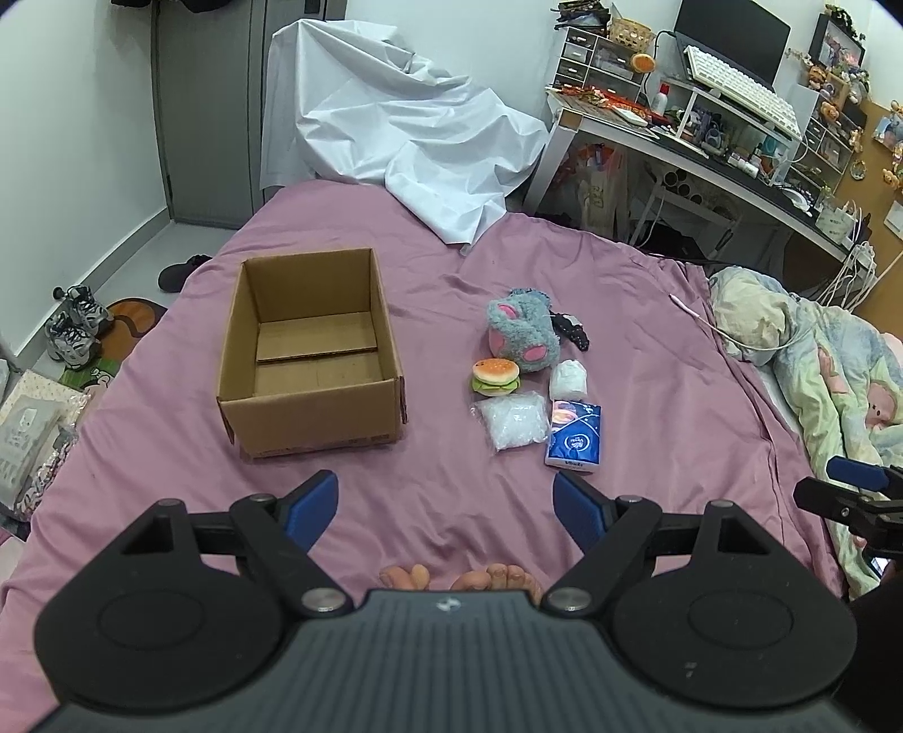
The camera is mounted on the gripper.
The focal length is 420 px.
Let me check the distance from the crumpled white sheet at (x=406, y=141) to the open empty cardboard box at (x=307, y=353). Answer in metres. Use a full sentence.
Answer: The actual distance between the crumpled white sheet at (x=406, y=141) and the open empty cardboard box at (x=307, y=353) is close to 0.591 metres.
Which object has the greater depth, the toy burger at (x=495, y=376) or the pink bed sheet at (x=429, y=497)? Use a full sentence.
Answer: Of the toy burger at (x=495, y=376) and the pink bed sheet at (x=429, y=497), the more remote from the camera is the toy burger.
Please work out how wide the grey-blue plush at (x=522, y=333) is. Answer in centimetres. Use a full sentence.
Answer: Side to side, the width of the grey-blue plush at (x=522, y=333) is about 7.4 centimetres.
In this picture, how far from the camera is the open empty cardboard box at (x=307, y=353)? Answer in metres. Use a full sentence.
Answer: The camera is separated from the open empty cardboard box at (x=307, y=353) by 0.455 metres.
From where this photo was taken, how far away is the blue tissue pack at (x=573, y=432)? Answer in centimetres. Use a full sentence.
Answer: The distance from the camera to the blue tissue pack at (x=573, y=432) is 40.5 centimetres.
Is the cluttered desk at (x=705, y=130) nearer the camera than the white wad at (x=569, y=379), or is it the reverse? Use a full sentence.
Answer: Between the cluttered desk at (x=705, y=130) and the white wad at (x=569, y=379), the one that comes first in depth is the white wad.
